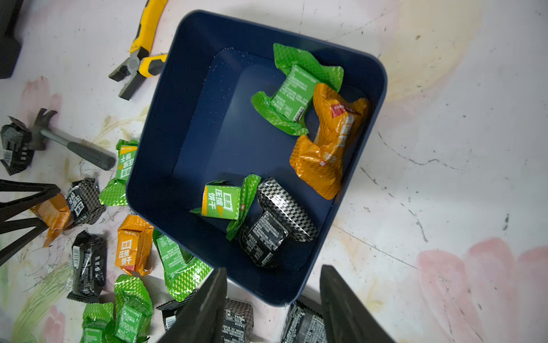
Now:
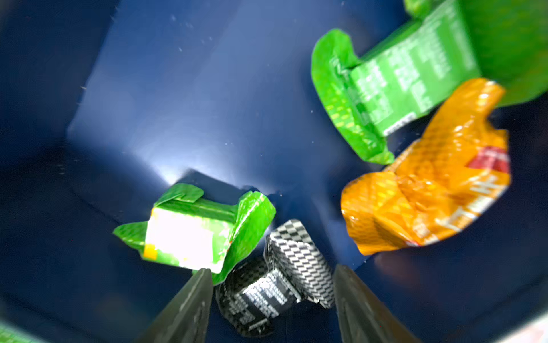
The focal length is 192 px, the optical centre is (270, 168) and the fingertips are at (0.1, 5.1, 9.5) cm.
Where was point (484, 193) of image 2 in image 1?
[343, 124]
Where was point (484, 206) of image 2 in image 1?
[345, 130]
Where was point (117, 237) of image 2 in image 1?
[190, 215]
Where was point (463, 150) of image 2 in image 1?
[327, 111]
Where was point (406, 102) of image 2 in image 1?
[296, 104]
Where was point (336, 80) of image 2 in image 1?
[269, 108]
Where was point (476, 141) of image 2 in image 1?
[326, 105]
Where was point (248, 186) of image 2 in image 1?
[249, 173]
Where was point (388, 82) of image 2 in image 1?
[285, 100]
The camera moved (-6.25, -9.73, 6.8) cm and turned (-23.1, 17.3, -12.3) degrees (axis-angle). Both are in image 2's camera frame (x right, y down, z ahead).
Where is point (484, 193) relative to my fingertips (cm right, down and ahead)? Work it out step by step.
Same point in image 1: (343, 124)
Lens distortion: small
With the camera's turn undone = (343, 124) rotated by (23.1, -17.3, 12.3) degrees = (305, 50)
Disparity in x = 305 - 484 = -179 px
Pixels from centre = 305 - 270 = 35 px
Depth = (focal length · move right - pixels from centre · move ahead) / disparity = (192 · (-6.25) - 35 · 6.8) / (-179) = (-1200 - 238) / (-179) = -1438 / (-179) = 8.0 cm
Right of the camera = (x - centre x) · depth / focal length = (484 - 270) · 8.0 / 192 = 8.9 cm
Down from the camera = (y - centre y) · depth / focal length = (193 - 168) · 8.0 / 192 = 1.0 cm
From the fingertips = (right, down, depth) - fingertips = (8.9, 1.0, 8.0) - (0.1, 5.1, 9.5) = (8.8, -4.1, -1.5) cm
Between the fingers? no
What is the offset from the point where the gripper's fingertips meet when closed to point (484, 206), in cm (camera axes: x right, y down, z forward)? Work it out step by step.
Same point in image 1: (345, 130)
Lens distortion: small
With the camera's turn undone = (345, 130) rotated by (23.1, -17.3, 12.3) degrees = (305, 58)
Disparity in x = 305 - 484 = -179 px
Pixels from centre = 305 - 270 = 35 px
Depth = (focal length · move right - pixels from centre · move ahead) / disparity = (192 · (-6.25) - 35 · 6.8) / (-179) = (-1200 - 238) / (-179) = -1438 / (-179) = 8.0 cm
Right of the camera = (x - centre x) · depth / focal length = (484 - 270) · 8.0 / 192 = 8.9 cm
Down from the camera = (y - centre y) · depth / focal length = (206 - 168) · 8.0 / 192 = 1.6 cm
From the fingertips = (right, down, depth) - fingertips = (8.9, 1.6, 8.0) - (0.1, 5.1, 9.5) = (8.8, -3.5, -1.5) cm
Between the fingers? no
